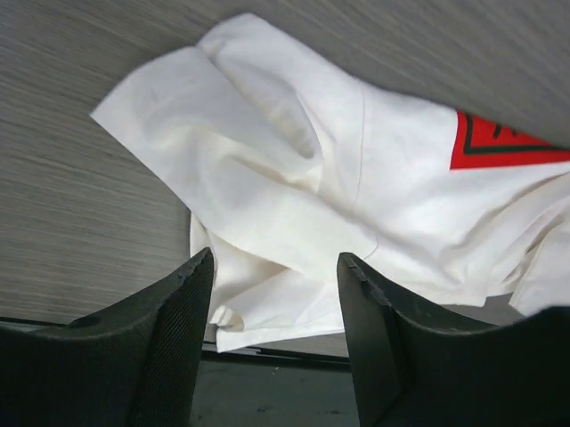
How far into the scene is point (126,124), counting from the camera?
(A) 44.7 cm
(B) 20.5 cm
(B) 20.5 cm
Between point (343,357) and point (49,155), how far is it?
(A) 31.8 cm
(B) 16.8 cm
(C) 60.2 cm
(A) 31.8 cm
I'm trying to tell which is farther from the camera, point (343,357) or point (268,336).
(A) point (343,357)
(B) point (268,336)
(A) point (343,357)
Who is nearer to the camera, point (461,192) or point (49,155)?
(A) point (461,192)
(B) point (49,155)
(B) point (49,155)
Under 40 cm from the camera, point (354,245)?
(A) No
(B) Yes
(B) Yes
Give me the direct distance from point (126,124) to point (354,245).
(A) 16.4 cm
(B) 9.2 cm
(A) 16.4 cm
